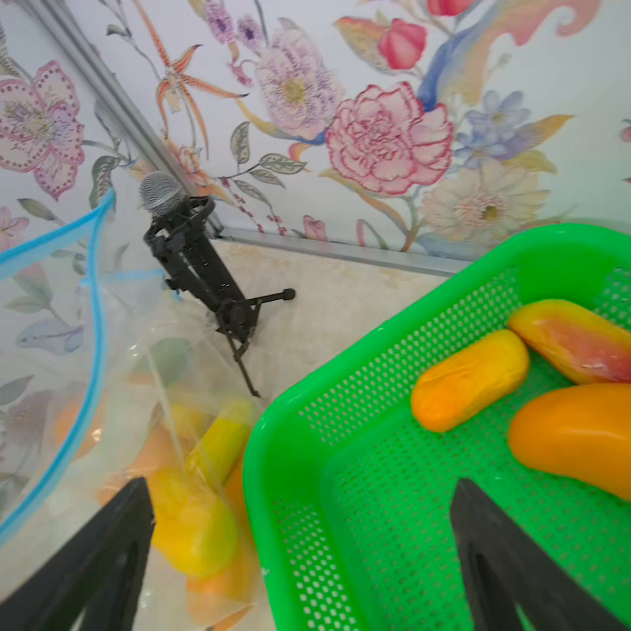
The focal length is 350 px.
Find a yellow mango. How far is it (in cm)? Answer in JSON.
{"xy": [485, 371], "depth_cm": 31.2}
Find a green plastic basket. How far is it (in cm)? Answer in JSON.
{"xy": [352, 478], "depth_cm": 35.7}
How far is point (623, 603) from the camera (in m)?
0.239
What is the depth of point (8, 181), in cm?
50.5
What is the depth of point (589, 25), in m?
0.244
